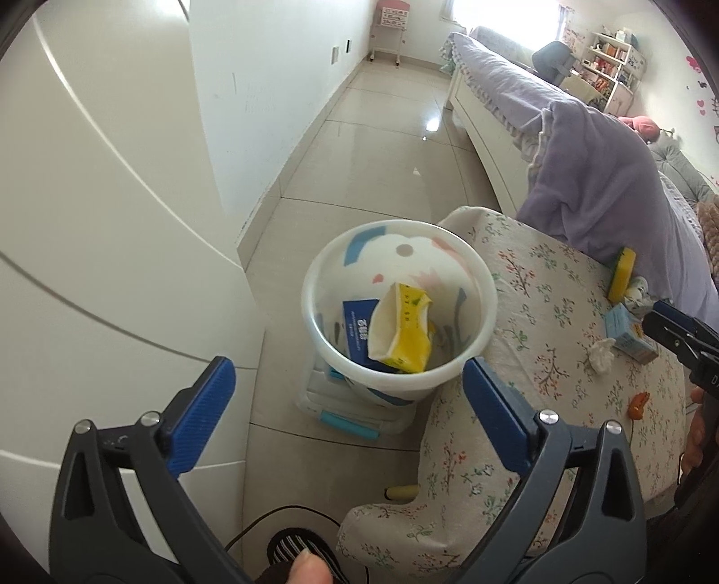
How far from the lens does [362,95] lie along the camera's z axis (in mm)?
1342

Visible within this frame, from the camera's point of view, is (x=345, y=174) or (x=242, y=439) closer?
(x=242, y=439)

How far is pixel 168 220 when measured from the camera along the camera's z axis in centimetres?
16.9

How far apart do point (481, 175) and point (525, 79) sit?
0.474m

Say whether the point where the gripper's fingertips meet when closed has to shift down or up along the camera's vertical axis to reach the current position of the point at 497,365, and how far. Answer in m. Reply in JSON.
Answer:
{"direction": "down", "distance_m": 0.037}

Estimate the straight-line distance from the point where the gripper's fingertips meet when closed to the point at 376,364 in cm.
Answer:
17.2

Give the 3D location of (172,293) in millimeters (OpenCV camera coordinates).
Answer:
(-138, 8, 186)

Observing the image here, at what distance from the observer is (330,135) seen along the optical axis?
3.275 ft

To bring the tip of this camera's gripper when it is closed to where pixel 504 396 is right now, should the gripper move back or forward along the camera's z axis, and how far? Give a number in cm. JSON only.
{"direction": "back", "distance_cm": 5.5}

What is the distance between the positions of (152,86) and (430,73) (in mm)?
2848

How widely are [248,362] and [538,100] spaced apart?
2.807ft

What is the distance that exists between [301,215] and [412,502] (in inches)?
26.94

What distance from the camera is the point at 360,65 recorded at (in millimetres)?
1706

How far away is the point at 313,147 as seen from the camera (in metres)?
0.932

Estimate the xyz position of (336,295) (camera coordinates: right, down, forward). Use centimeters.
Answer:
(-1.4, 1.4, 32.9)

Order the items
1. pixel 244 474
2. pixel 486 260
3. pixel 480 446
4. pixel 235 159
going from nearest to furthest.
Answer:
pixel 480 446 → pixel 486 260 → pixel 244 474 → pixel 235 159

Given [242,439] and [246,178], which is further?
[246,178]

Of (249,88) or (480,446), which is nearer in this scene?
(480,446)

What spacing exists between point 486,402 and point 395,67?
2.835 meters

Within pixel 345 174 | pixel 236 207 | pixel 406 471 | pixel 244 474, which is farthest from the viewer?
pixel 345 174

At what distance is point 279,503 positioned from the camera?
1.172ft

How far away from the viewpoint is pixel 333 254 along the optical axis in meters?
0.292

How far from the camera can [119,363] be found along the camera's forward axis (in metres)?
0.121

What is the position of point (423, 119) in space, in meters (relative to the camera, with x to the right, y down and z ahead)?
(0.397, -0.859, 1.229)

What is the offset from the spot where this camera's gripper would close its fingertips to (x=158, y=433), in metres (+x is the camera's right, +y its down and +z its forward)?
(-0.054, 0.008, -0.074)

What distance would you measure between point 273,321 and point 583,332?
533 mm

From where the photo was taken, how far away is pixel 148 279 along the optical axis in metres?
0.153
